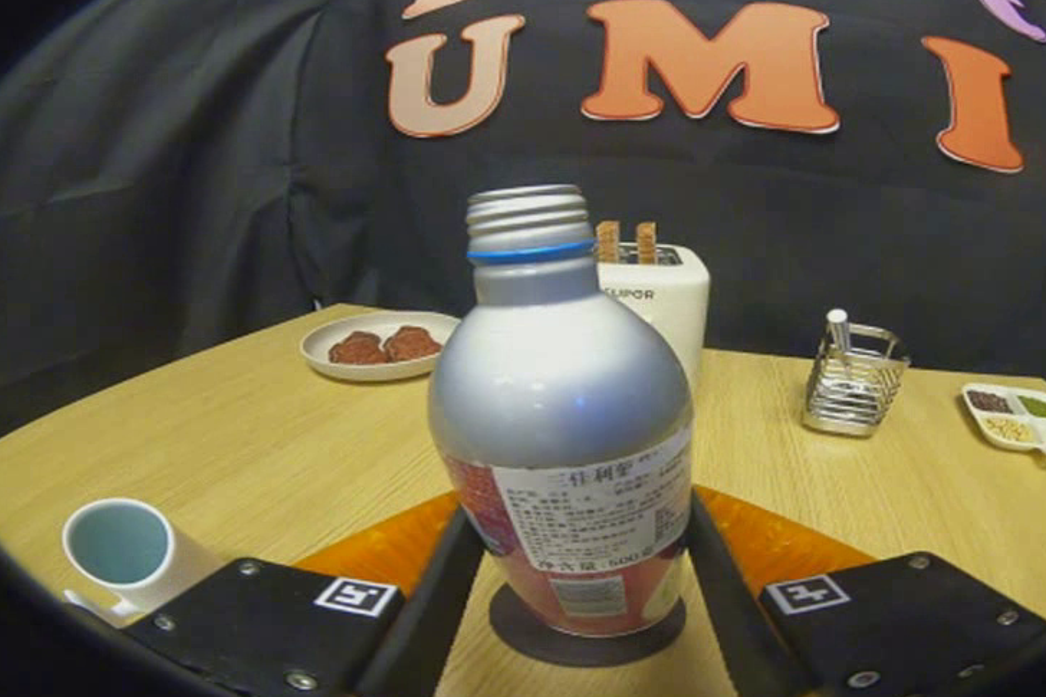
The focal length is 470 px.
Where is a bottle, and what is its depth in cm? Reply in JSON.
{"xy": [562, 398], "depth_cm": 9.0}
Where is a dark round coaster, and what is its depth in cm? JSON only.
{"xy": [542, 643], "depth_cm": 18.1}
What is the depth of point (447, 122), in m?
0.725
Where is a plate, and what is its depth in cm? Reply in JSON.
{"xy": [377, 324], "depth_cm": 62.0}
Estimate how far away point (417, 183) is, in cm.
79.0
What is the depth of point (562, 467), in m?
0.090
